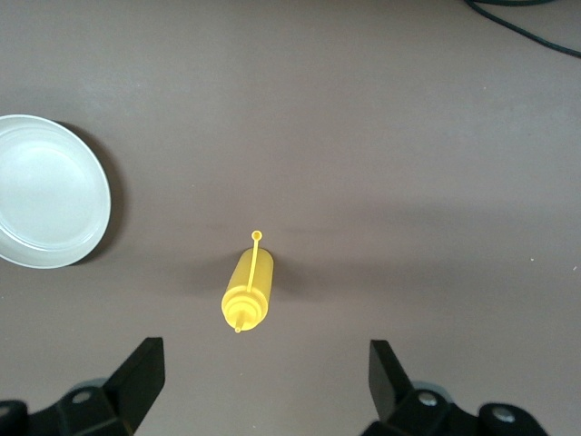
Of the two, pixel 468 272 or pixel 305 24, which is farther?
pixel 468 272

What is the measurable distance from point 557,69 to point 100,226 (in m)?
0.63

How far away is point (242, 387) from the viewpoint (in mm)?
537

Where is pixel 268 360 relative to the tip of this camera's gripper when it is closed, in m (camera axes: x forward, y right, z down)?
(0.363, -0.026, 0.152)

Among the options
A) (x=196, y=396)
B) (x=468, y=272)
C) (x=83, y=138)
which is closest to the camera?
(x=83, y=138)

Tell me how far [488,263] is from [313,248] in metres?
0.25

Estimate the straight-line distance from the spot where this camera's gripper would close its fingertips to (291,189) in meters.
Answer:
0.33

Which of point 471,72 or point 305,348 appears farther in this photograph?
point 305,348

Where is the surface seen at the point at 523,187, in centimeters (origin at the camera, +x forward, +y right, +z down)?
(47.4, 31.4, -4.4)

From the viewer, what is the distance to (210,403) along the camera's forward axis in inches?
21.38

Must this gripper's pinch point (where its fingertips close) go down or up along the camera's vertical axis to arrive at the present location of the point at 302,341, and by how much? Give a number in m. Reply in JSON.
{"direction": "down", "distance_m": 0.120}

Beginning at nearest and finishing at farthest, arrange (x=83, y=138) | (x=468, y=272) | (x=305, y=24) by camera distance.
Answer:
1. (x=305, y=24)
2. (x=83, y=138)
3. (x=468, y=272)

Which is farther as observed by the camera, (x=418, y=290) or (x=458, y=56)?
(x=418, y=290)

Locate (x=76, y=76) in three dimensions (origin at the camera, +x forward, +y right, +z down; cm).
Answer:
(44.1, -27.4, -18.1)

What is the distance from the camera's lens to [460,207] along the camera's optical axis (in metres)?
0.48

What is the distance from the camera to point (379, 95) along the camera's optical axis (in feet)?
1.47

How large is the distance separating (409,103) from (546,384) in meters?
0.48

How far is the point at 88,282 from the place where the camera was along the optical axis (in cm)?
49.8

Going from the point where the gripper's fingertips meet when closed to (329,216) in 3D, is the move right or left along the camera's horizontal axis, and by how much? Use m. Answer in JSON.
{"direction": "right", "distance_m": 0.060}

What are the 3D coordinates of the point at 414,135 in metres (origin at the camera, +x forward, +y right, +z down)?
(0.458, 0.159, -0.110)

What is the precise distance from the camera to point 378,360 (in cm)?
13.1

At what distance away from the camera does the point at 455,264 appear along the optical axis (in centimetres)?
49.5

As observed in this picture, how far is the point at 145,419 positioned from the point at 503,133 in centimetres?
67.1

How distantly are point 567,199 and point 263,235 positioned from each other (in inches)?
16.58

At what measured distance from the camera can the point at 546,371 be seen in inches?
21.05

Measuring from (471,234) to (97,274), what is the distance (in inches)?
20.87

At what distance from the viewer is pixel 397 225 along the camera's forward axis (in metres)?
0.48
